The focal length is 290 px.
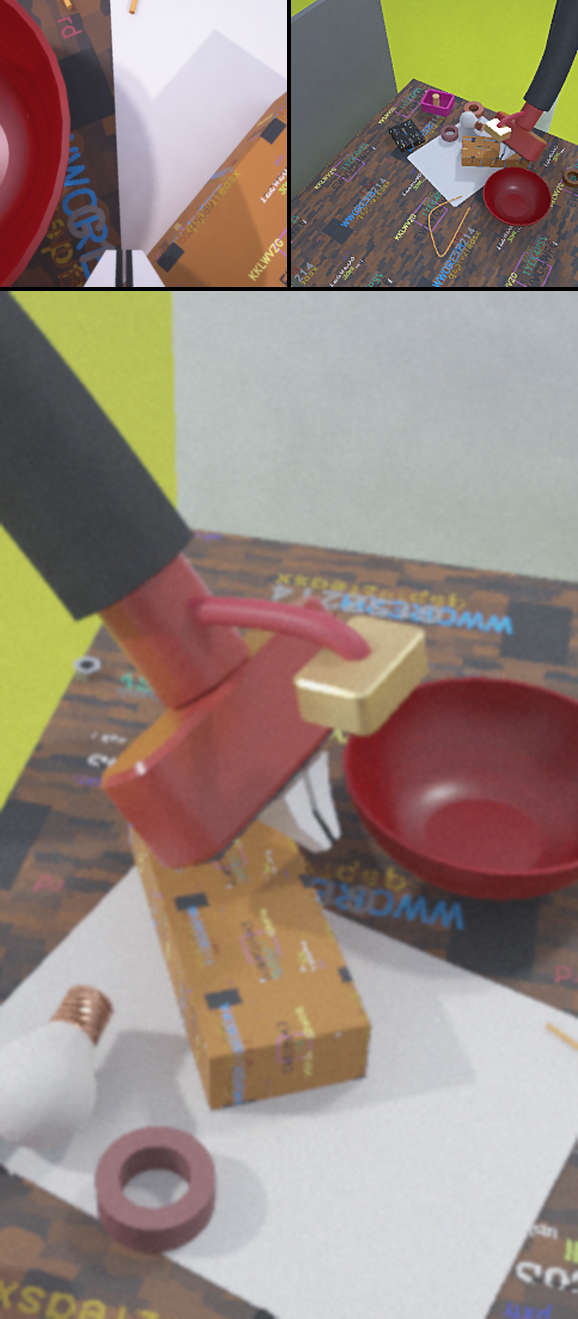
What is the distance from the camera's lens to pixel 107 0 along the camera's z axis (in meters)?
0.19

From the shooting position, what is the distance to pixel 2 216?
0.15 m

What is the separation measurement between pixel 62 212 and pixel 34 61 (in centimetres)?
8.2

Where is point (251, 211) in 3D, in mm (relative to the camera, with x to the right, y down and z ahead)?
(42, 27, 119)

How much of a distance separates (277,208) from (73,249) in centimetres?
10.4

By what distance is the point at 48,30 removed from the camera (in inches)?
7.26

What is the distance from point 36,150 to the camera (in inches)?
6.22

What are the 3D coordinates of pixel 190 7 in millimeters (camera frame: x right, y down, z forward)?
(29, -83, 184)

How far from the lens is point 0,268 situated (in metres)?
0.13

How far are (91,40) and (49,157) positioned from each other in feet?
0.27

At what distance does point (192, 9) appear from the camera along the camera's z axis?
0.18m

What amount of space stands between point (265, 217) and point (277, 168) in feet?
0.07

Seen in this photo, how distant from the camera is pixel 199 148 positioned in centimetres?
16.7

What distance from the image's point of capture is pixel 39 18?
0.611 feet

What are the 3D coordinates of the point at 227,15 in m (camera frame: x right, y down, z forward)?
(0.051, -0.078, 0.182)

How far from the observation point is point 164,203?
0.529ft
